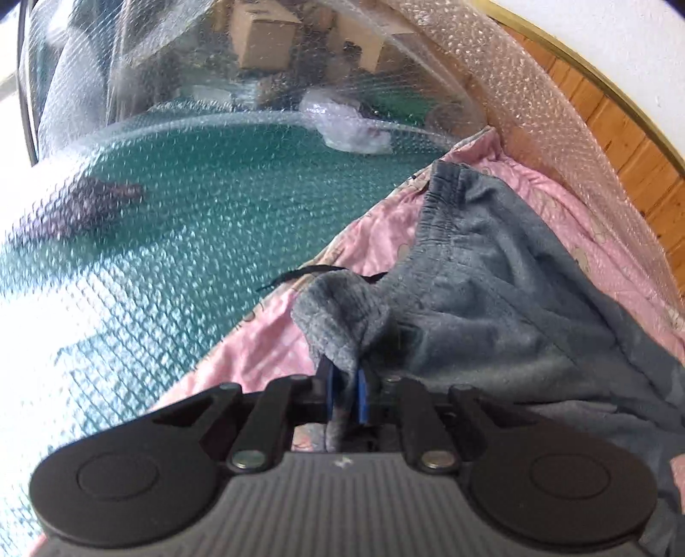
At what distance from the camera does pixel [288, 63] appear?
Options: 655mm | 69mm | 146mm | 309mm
309mm

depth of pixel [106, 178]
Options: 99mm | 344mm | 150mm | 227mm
227mm

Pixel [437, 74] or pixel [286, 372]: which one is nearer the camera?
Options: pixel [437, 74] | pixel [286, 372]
pixel [286, 372]

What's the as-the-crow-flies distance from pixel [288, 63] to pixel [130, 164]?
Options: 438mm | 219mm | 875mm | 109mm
219mm

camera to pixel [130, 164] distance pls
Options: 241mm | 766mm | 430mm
241mm

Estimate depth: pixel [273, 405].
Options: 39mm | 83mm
83mm

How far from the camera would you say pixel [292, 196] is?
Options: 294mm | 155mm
294mm

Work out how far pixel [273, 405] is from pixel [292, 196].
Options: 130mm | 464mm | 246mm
246mm

